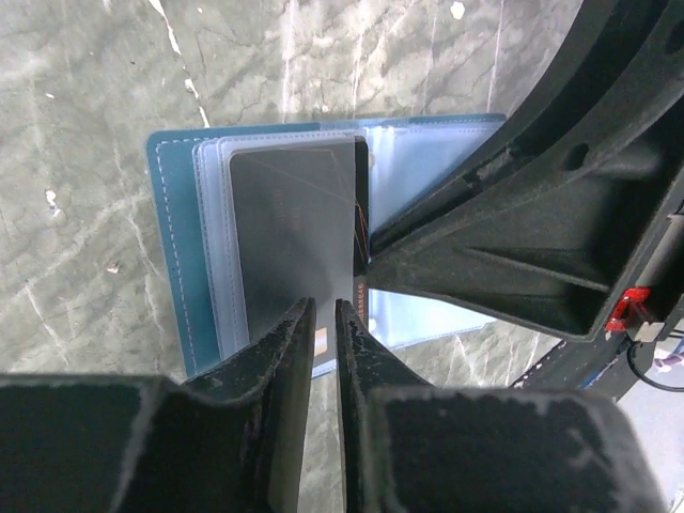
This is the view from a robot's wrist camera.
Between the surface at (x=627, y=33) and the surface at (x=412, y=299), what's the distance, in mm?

They're about 125 mm apart.

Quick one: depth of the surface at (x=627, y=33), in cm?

It's about 12.1 cm away.

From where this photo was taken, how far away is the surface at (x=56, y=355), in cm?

It's 12.6 cm away.

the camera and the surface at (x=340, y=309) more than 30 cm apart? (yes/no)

No

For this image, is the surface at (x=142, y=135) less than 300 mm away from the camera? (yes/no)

Yes

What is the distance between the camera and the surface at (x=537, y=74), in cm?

The camera is 20.9 cm from the surface at (x=537, y=74).

